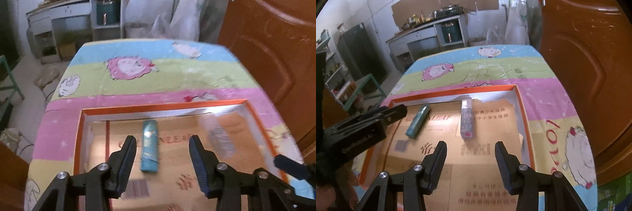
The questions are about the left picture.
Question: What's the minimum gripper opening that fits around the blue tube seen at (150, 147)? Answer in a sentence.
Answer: The blue tube seen at (150, 147) measures 0.021 meters across.

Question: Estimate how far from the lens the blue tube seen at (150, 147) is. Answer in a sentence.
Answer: The blue tube seen at (150, 147) appears at a camera distance of 0.186 meters.

